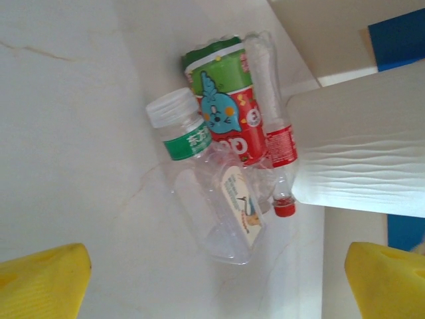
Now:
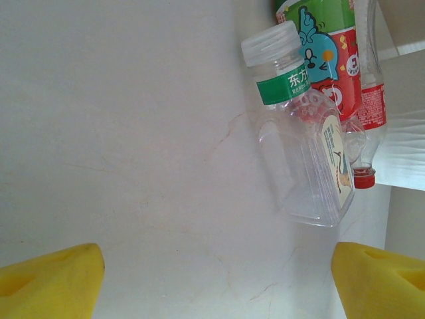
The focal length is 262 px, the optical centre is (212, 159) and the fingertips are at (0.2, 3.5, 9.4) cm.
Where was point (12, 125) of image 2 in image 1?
out of view
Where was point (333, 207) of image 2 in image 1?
[242, 246]
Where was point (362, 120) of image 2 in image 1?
[275, 158]
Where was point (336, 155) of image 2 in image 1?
[240, 201]
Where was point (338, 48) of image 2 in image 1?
[237, 104]
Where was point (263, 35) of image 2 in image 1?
[163, 102]
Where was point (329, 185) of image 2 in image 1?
[235, 228]
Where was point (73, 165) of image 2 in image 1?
out of view
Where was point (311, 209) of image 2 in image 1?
[225, 250]
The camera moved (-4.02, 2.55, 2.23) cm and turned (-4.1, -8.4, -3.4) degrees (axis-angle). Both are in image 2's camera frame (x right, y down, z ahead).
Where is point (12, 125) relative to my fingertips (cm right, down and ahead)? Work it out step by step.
In image 1: out of view, so can't triangulate
Depth ≈ 10.9 cm
Right of the camera ≈ -8.5 cm
Down from the camera ≈ -1.4 cm
Offset = (right, down, depth) − fingertips = (-8.5, -1.4, 10.9) − (0.2, 3.5, 9.4) = (-8.7, -4.9, 1.5) cm
Is that point where the fingertips would close? no
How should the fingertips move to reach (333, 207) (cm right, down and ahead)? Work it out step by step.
In image 1: (242, 246)
Lens distortion: small
Corrected for the turn = (242, 246) rotated by (4.1, 8.4, 3.4) degrees = (276, 230)
Disparity in x = 276 − 333 = -57 px
Pixels from centre = 276 − 212 = 64 px
Depth = (focal length × move right − pixels from centre × move ahead) ÷ disparity = (262 × (-4.02) − 64 × 2.23) ÷ (-57) = (-1053.24 − 142.72) ÷ (-57) = -1195.96 ÷ (-57) = 21.0 cm
Right of the camera = (x − centre x) × depth ÷ focal length = (333 − 212) × 21.0 ÷ 262 = 9.7 cm
Down from the camera = (y − centre y) × depth ÷ focal length = (207 − 159) × 21.0 ÷ 262 = 3.8 cm
Offset = (right, down, depth) − fingertips = (9.7, 3.8, 21.0) − (0.2, 3.5, 9.4) = (9.5, 0.3, 11.6) cm
Is that point where the fingertips would close? no
